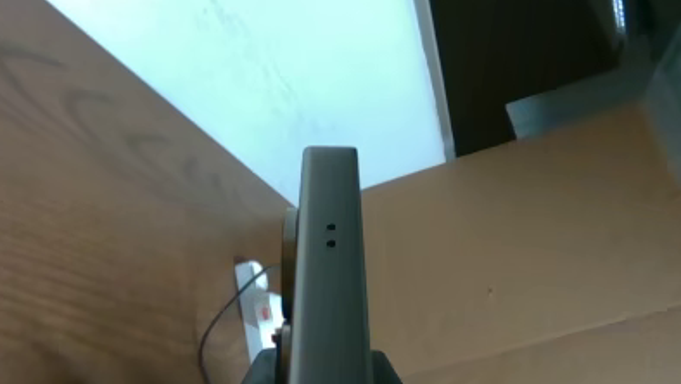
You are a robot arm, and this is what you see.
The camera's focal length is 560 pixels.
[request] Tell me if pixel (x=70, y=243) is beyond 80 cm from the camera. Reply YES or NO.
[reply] NO
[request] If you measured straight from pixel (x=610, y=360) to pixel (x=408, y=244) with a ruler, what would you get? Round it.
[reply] approximately 43 cm
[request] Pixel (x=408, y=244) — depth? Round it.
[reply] approximately 119 cm
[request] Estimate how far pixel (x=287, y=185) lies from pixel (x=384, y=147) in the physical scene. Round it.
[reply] approximately 23 cm
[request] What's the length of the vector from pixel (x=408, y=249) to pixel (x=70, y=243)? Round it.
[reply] approximately 80 cm
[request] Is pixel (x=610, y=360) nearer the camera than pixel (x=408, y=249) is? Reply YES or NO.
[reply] YES
